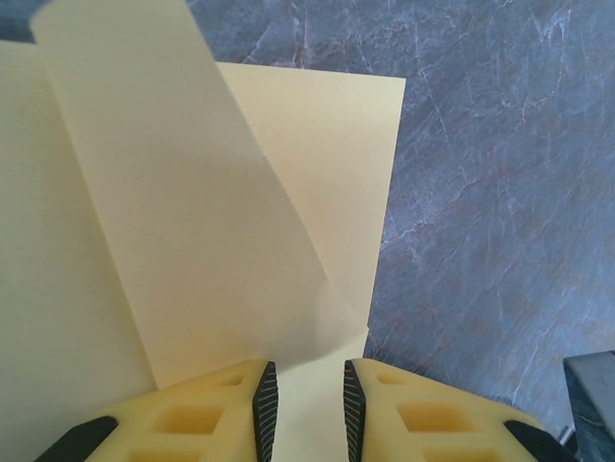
In camera coordinates, the spot at pixel (185, 289) has a depth of 0.074 m.
The distance from the camera to the spot at pixel (319, 123) is 0.085 m.
The spot at pixel (358, 164) sits 0.097 m from the camera.
The spot at pixel (348, 391) has a depth from the camera of 0.091 m.
The actual distance between the spot at pixel (358, 164) and the spot at pixel (185, 289) is close to 0.050 m.
A string stretched from the spot at pixel (172, 2) to the spot at pixel (482, 326) would measure 0.168 m.
